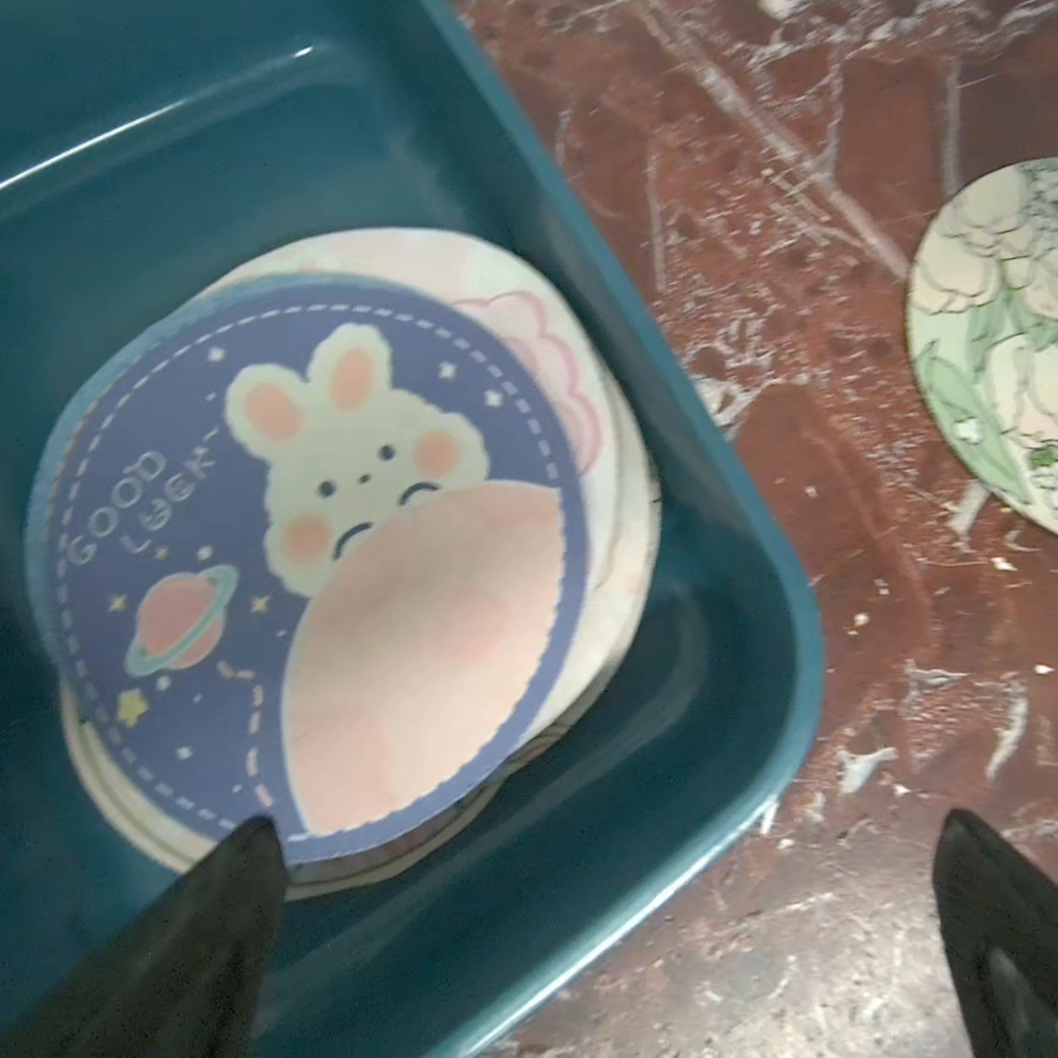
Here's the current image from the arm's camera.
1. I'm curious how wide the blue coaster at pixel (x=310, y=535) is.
17.7 cm
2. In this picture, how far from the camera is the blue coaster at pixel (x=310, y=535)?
22.0 cm
